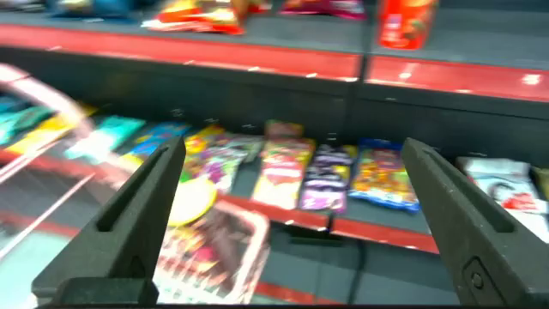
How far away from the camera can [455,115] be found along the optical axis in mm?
755

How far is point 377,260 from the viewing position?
1.023 metres

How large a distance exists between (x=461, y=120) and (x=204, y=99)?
757 millimetres

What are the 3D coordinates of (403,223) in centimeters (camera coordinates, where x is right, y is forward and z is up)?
(30.2, 67.3, -15.2)

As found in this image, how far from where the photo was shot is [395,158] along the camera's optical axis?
0.783m

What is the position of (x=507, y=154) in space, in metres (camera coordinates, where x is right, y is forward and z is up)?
(0.661, 0.805, 0.018)

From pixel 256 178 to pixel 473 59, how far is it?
21.75 inches

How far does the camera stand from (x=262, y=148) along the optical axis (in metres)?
0.873

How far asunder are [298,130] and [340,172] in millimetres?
208

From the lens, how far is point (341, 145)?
2.794 ft

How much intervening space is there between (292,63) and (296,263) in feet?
2.572

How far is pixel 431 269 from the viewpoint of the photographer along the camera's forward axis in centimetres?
100.5

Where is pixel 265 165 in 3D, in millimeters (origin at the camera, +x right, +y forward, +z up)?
(-36, 775, -12)

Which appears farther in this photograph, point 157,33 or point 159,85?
point 159,85

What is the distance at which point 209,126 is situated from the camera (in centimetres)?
94.8

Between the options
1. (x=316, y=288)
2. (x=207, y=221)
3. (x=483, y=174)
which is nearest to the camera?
(x=207, y=221)

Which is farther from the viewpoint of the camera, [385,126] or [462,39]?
[385,126]

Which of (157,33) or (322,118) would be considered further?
(322,118)

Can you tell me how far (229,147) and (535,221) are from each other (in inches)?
31.48

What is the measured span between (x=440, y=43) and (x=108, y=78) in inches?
38.10

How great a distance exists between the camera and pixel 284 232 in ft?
3.577

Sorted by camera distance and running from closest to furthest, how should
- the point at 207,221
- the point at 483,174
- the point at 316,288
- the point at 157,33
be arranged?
the point at 207,221
the point at 157,33
the point at 483,174
the point at 316,288

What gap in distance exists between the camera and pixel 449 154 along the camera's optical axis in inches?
32.97
